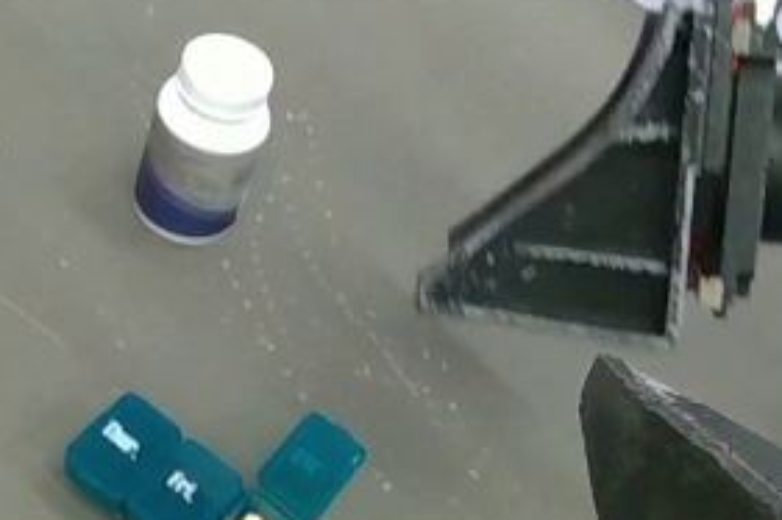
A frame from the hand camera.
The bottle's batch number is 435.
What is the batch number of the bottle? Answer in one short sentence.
The bottle's batch number is 435.

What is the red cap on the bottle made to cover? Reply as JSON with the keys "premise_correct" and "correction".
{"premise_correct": false, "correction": "The cap on the bottle is white, not red."}

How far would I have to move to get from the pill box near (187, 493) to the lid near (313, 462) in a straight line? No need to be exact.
5 cm

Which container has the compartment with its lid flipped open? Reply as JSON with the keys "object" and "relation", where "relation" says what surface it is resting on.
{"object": "pill organizer", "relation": "on the grey surface"}

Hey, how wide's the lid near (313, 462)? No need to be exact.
3 cm

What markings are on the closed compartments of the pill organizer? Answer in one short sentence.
They have white abbreviated day names, with "Fri" on one of them.

